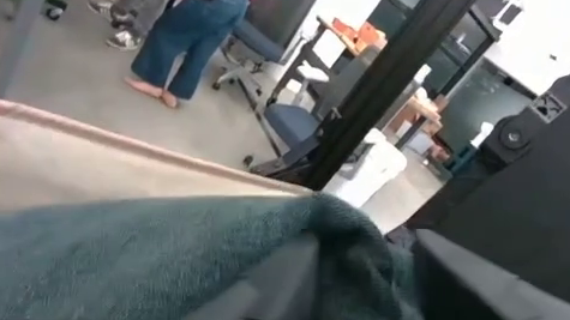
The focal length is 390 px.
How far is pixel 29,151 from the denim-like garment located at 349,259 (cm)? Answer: 24.8 cm.
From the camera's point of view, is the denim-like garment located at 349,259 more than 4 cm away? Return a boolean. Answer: True
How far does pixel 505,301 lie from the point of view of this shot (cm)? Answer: 6.0 cm.
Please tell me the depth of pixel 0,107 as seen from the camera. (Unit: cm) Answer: 25.4 cm.
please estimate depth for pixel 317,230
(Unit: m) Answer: 0.105 m.
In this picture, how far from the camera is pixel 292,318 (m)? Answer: 0.070 m.
